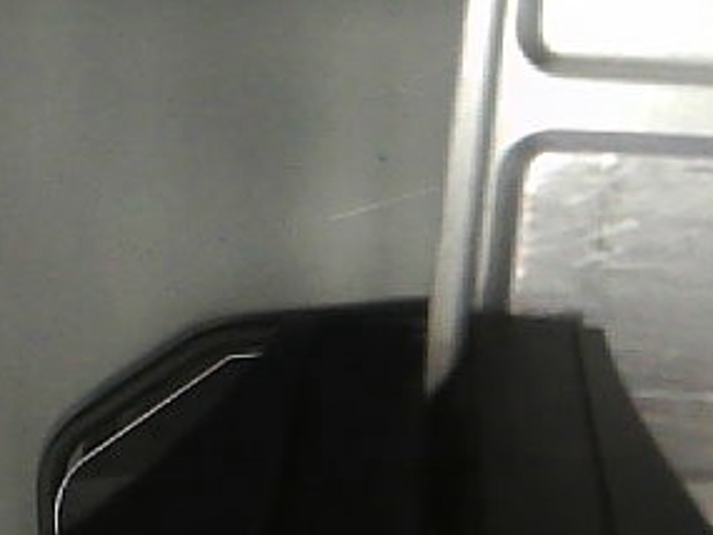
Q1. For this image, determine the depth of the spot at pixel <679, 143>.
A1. 13.3 centimetres

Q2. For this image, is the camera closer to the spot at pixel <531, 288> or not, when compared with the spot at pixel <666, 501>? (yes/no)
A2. no

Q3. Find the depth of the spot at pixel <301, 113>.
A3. 95.9 centimetres

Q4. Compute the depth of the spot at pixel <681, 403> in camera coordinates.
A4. 14.3 centimetres

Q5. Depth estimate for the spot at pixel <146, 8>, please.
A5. 89.9 centimetres

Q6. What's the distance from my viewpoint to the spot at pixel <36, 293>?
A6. 94.5 centimetres

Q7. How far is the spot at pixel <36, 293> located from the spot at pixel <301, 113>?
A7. 24.1 centimetres

